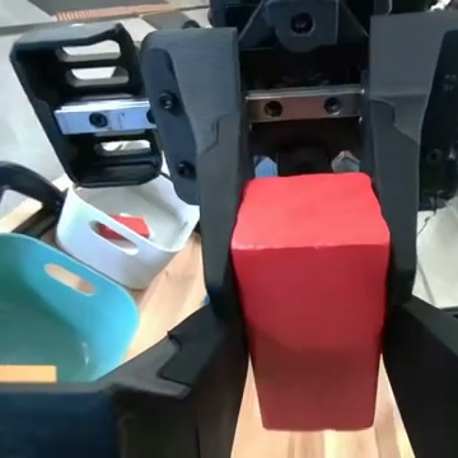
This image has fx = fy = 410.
Compared with the teal bin at (17, 313), is the red block at (311, 234) on the right or the left in the picture?
Right

Is the width of the red block at (311, 234) under 7 cm?
Yes

hey, quick one: if someone slid the teal bin at (17, 313) over to the red block at (311, 234), would it be getting closer to the camera or farther from it?
Closer

In image coordinates, must the red block at (311, 234) move up or down to reach the teal bin at (17, 313)?
Down

